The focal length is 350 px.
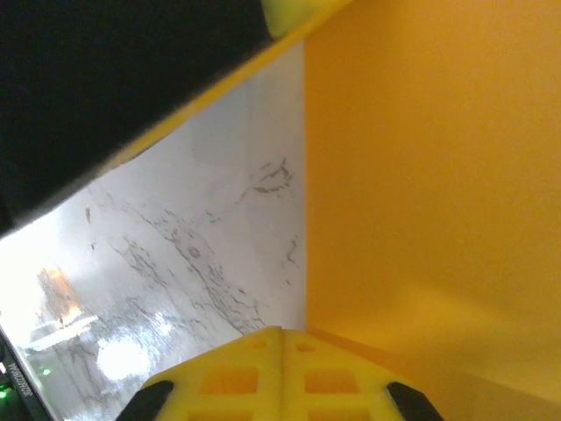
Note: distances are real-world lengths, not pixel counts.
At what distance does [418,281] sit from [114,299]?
14.7 cm

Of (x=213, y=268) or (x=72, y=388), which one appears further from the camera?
(x=72, y=388)

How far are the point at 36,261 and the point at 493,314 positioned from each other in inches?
10.45

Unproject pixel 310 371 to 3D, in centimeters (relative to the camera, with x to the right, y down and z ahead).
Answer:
(0.6, 3.2, 7.0)

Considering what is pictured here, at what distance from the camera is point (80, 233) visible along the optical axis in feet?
0.57

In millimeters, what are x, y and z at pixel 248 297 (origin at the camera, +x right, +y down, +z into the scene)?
(-10, 25, 104)

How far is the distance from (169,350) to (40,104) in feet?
0.43

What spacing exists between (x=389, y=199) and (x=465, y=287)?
0.071ft

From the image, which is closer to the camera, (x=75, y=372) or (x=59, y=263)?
(x=59, y=263)

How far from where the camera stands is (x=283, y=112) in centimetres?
8.2

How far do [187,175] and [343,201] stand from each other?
0.06 metres

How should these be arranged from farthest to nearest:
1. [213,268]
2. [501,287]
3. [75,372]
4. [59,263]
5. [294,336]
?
1. [75,372]
2. [59,263]
3. [213,268]
4. [294,336]
5. [501,287]

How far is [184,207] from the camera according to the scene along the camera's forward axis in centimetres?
11.5

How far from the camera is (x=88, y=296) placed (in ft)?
0.61

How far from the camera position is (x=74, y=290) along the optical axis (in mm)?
198

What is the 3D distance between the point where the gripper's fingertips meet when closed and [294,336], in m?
0.01

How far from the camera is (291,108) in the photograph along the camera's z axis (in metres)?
0.08

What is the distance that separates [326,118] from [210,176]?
0.04 metres

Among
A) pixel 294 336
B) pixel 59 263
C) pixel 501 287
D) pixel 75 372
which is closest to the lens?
pixel 501 287

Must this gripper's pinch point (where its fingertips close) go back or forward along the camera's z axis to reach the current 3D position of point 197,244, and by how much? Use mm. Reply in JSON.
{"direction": "forward", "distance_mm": 21}

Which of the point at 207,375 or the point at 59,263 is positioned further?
the point at 59,263

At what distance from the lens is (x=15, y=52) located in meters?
0.03

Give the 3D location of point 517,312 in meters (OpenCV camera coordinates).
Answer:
(0.042, 0.018, 0.060)

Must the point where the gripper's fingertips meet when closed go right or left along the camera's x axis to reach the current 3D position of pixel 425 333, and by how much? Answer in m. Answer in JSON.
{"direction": "right", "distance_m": 0.030}

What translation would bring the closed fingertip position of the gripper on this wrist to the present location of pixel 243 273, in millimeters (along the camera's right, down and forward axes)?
(-12, -18, 10)

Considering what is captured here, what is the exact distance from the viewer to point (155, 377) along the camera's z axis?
0.217 ft

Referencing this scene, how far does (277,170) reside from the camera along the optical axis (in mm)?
87
